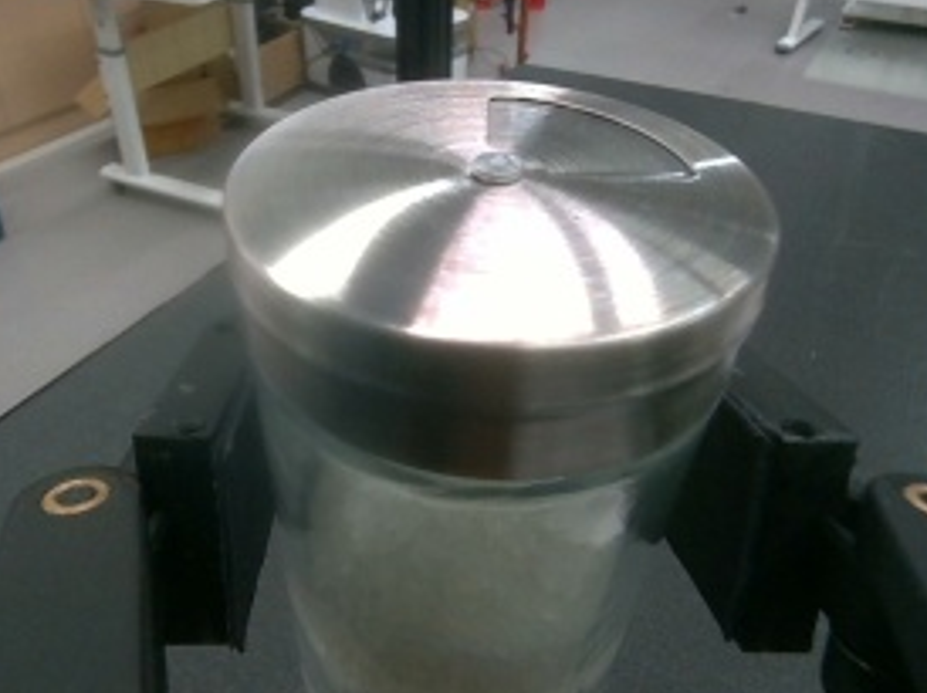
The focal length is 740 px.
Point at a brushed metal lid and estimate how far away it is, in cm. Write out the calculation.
Position in the image: (505, 238)
Endpoints: (235, 280), (766, 280)
Apparent size = 766 - 235 = 531 px
True size ≈ 4.7 cm
Depth = focal length * true size / apparent size = 740 * 4.7 / 531 = 6.5 cm
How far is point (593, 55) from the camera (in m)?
3.197
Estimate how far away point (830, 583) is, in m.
0.074
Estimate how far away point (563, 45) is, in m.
3.288
